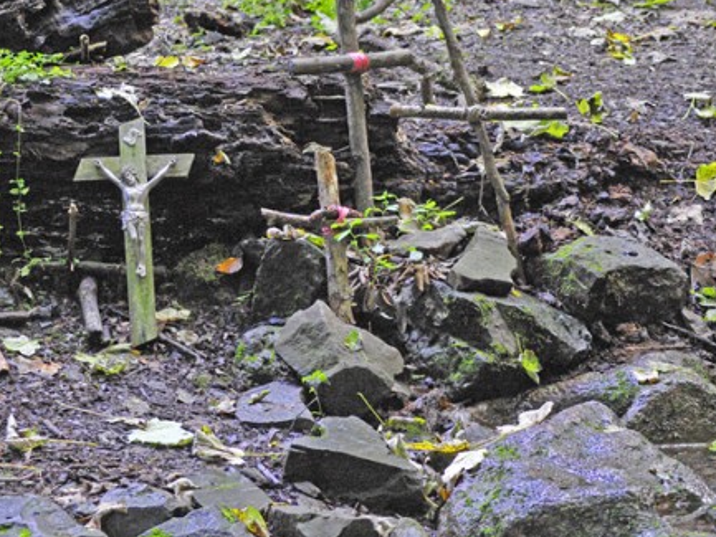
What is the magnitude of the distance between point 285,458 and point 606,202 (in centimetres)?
335

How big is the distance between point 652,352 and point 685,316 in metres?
0.43

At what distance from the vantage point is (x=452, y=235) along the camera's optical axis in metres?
6.48

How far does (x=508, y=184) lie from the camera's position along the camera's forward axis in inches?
286

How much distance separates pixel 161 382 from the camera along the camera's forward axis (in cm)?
577

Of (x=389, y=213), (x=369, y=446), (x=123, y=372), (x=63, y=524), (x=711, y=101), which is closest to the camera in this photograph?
(x=63, y=524)

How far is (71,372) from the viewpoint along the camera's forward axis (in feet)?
18.7

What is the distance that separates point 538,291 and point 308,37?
372 centimetres

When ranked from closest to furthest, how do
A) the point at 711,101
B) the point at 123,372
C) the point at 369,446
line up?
the point at 369,446 → the point at 123,372 → the point at 711,101

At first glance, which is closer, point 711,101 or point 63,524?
point 63,524

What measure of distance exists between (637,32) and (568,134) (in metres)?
2.41

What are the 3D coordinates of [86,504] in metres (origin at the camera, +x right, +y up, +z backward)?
(-1.00, -0.87, -4.23)

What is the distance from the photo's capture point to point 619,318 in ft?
20.7

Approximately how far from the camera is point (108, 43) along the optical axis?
7455mm

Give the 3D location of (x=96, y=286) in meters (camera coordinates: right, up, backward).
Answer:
(-1.49, -0.10, -6.54)

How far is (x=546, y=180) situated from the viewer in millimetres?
7316

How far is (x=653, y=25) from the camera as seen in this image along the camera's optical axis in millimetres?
9946

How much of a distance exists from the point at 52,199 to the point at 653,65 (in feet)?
16.2

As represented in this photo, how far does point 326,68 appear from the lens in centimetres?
633

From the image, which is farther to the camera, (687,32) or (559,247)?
(687,32)

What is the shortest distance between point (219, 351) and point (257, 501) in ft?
6.59

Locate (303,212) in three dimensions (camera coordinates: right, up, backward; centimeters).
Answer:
(-32, 33, -679)
